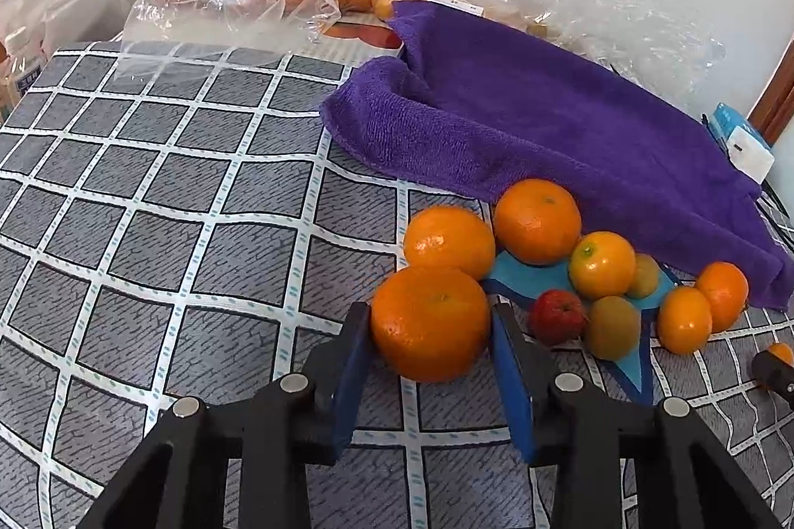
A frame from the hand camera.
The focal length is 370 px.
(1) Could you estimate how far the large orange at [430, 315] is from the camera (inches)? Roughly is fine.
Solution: roughly 4 inches
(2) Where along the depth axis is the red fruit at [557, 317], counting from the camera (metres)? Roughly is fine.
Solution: roughly 0.13 metres
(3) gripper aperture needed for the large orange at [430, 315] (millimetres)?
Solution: roughly 35 millimetres
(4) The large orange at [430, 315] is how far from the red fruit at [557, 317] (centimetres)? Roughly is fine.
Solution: roughly 6 centimetres
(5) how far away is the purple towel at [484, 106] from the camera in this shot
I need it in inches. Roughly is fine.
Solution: roughly 10 inches
